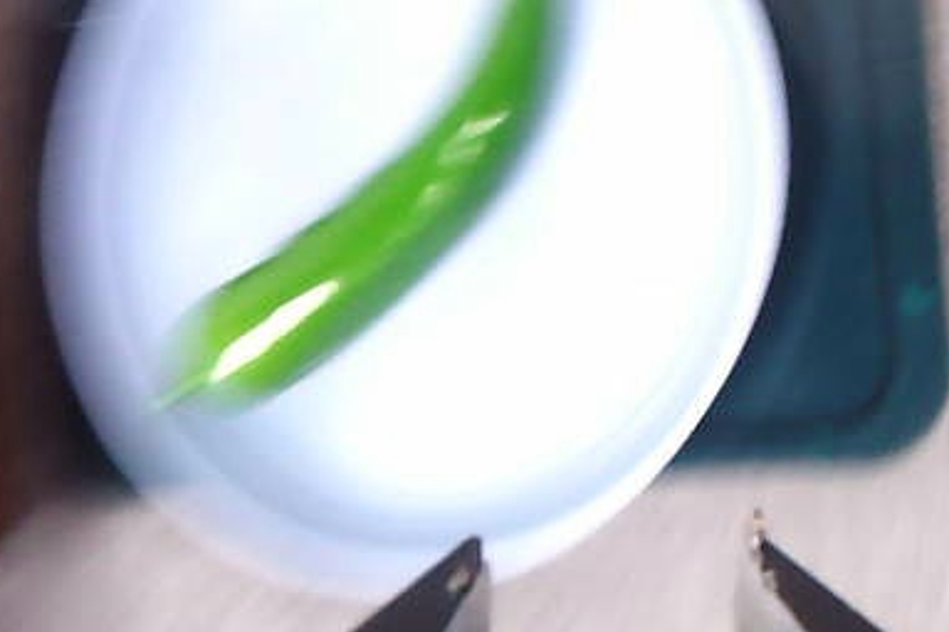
For the green pepper at (384, 208) to end up where the dark tray at (856, 233) is, the camera-frame move is 11.0 centimeters to the right, 0.7 centimeters down and 0.7 centimeters back.
If the robot picked up the green pepper, it would carry it to the blue plate at (621, 257) by moving it to the right in the frame.
